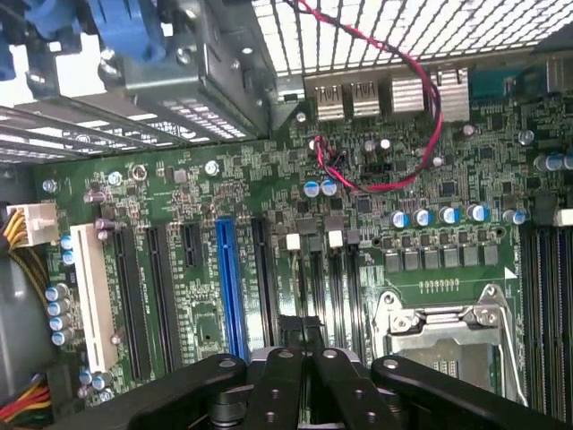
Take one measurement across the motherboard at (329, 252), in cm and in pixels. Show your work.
Real size: about 28.2 cm
Edge pixels: (48, 252), (538, 252)
Size in pixels = 538 - 48 = 490 px
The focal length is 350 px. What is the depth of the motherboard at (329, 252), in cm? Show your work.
Depth = focal length * real size / size in pixels = 350 * 28.2 / 490 = 20.1 cm
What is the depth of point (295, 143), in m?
0.196
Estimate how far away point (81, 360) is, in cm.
21.3
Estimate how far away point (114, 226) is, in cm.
20.4
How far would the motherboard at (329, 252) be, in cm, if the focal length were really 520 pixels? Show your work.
Depth = focal length * real size / size in pixels = 520 * 28.2 / 490 = 29.9 cm
